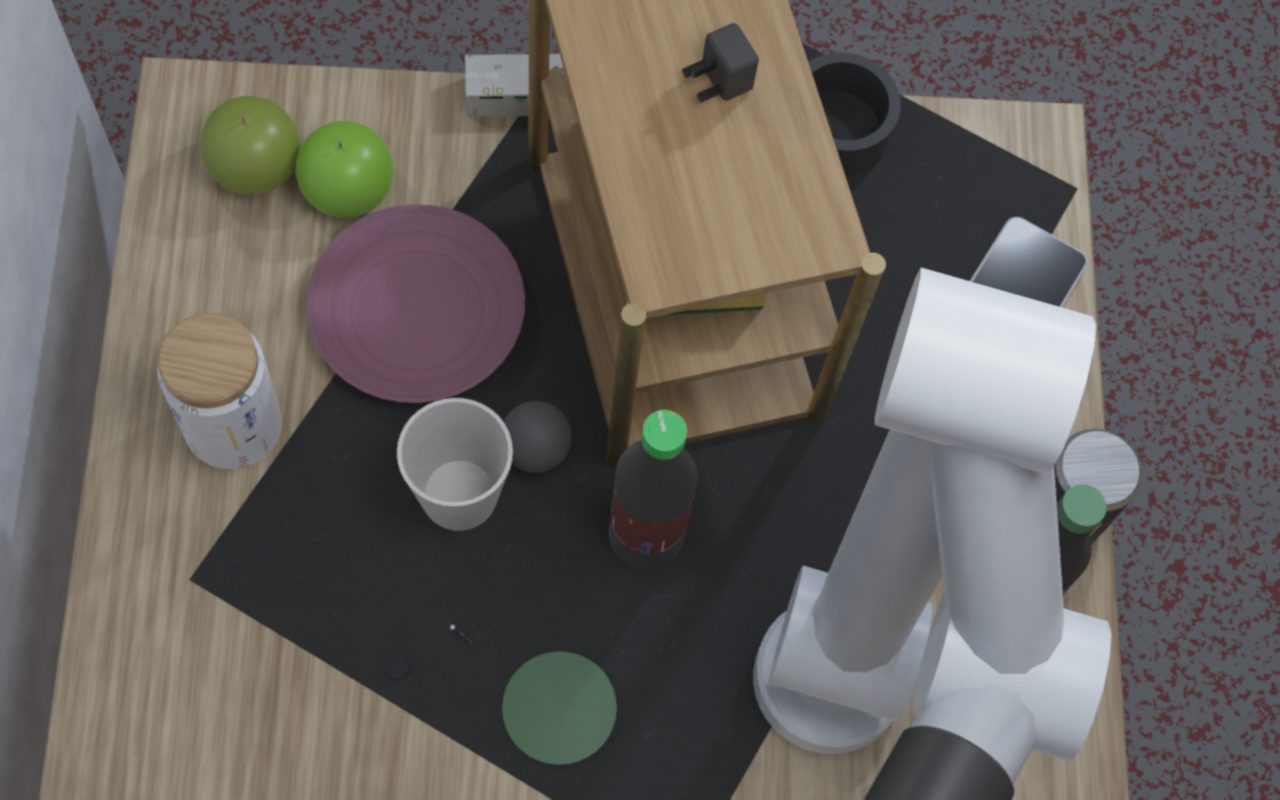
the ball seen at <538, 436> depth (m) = 1.5
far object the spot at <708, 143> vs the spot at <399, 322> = spot at <399, 322>
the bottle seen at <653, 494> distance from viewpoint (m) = 1.4
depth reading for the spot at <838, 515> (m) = 1.6
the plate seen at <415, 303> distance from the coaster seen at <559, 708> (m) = 0.4
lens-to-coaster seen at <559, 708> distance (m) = 1.5
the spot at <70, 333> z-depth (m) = 1.7
